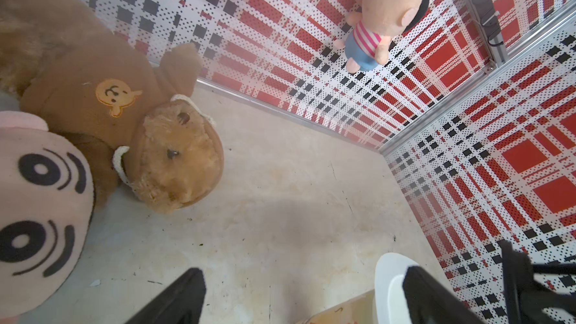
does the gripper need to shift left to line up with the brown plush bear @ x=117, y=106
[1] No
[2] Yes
2

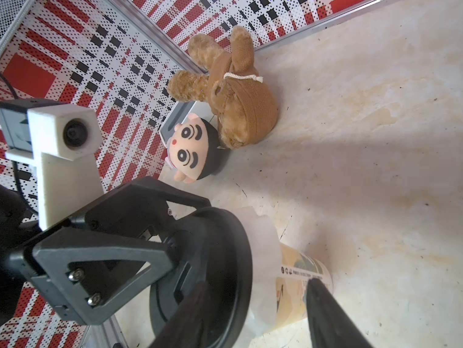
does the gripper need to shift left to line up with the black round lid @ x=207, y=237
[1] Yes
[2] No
1

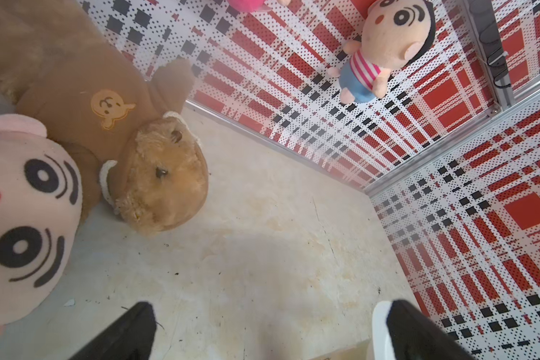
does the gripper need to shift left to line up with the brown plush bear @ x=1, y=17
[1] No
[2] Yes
2

